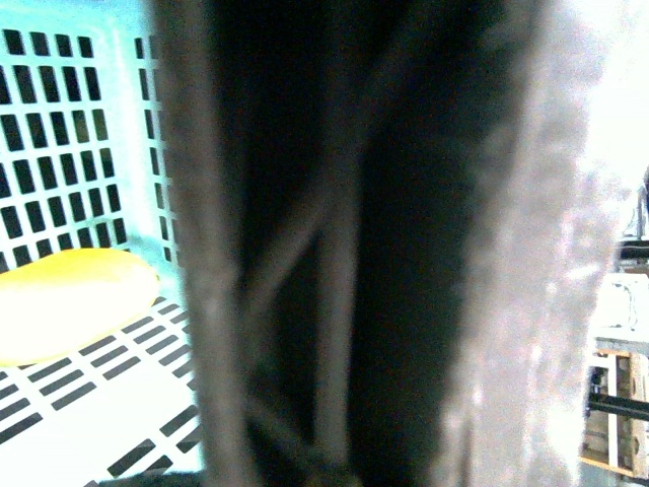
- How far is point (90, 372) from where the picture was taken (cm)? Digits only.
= 23.7
